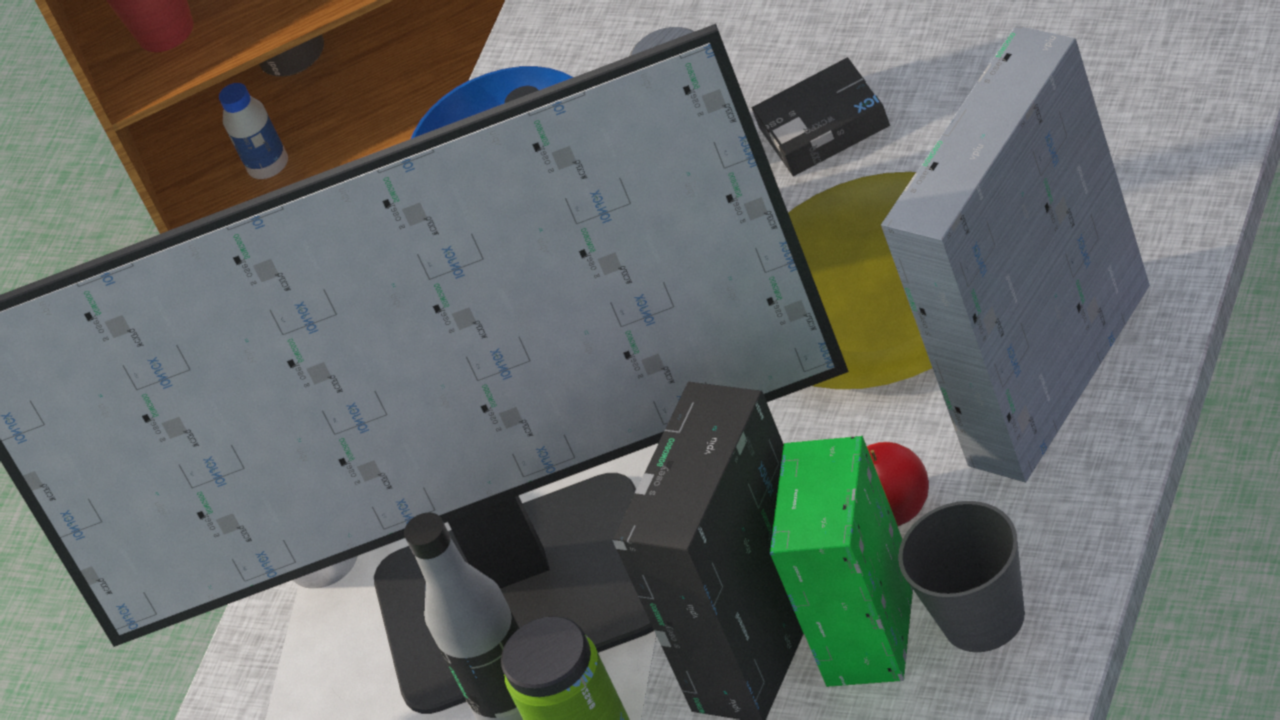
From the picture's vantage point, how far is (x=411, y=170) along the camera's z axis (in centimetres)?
306.7

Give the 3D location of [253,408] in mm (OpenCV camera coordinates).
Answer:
(-282, 35, 3192)

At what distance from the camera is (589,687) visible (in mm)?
3180

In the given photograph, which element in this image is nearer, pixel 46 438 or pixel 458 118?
pixel 46 438

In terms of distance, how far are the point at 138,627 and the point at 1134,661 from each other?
3.664 feet

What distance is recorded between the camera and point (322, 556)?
10.874ft

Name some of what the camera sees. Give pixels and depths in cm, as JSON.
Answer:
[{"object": "box", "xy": [842, 561], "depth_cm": 313.6}]

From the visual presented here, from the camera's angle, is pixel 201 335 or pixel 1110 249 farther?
pixel 1110 249

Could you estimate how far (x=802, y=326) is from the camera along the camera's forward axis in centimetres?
325.9

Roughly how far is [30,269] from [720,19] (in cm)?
132.4

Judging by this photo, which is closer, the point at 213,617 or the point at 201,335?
the point at 201,335

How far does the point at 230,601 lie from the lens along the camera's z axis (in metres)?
3.327

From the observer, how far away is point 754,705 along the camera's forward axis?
323.2cm

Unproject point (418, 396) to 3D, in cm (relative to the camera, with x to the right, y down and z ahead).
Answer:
(-16.3, 2.7, 322.1)

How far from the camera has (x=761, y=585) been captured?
3216 mm

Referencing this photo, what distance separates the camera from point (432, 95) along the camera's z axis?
453.7cm

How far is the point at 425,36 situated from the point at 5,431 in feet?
4.981

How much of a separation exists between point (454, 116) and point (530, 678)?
72.5 centimetres
